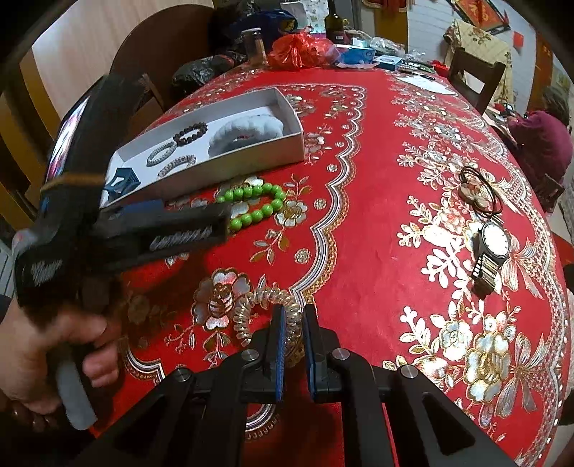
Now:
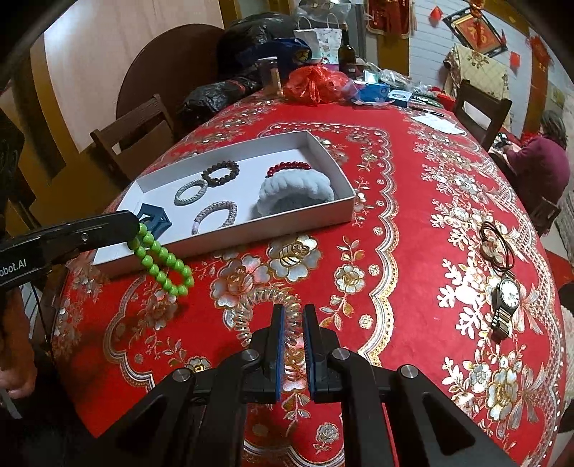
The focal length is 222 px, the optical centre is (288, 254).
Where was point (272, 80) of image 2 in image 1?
[257, 50]
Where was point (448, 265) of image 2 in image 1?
[415, 202]
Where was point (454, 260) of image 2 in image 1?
[423, 198]
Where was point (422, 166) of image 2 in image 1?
[397, 115]
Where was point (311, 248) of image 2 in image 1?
[256, 186]
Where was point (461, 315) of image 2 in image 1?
[430, 258]
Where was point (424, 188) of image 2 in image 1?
[396, 133]
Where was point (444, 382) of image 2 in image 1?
[402, 338]
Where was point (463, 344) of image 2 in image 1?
[431, 293]
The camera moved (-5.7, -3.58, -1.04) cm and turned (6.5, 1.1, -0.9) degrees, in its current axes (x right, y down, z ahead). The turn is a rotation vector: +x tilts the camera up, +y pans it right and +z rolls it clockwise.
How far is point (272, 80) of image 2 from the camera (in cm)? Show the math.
In image 1: (257, 50)
Lens distortion: too large to triangulate
Depth: about 64.8 cm
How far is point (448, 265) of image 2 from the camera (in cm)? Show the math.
In image 1: (415, 202)
Lens distortion: too large to triangulate
Depth: about 18.7 cm
